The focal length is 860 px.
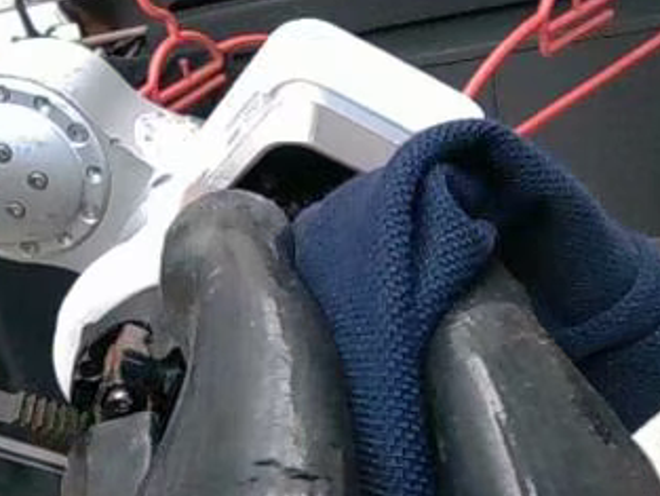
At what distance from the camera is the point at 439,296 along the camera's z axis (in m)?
0.073

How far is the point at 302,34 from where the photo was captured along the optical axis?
15.3 cm

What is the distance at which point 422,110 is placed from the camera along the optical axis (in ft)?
0.487

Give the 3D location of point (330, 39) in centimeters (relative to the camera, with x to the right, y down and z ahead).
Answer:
(0.0, -3.5, 15.1)

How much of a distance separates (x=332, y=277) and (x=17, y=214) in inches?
7.55

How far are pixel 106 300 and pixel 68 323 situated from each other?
0.015m

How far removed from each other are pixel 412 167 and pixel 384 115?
0.204ft

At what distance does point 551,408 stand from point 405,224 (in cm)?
2.1

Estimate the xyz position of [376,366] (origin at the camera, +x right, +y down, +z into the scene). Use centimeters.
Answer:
(0.4, 1.0, 6.8)

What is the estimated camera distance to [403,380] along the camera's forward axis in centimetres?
6.7

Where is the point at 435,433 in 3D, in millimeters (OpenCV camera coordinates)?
(8, 14, 65)

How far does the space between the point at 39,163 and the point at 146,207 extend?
32 millimetres

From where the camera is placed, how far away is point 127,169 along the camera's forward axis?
250 millimetres

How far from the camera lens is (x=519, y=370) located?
0.066m

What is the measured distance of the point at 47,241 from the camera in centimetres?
25.4

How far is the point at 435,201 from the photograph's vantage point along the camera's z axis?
0.261ft

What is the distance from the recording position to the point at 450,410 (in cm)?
6.4
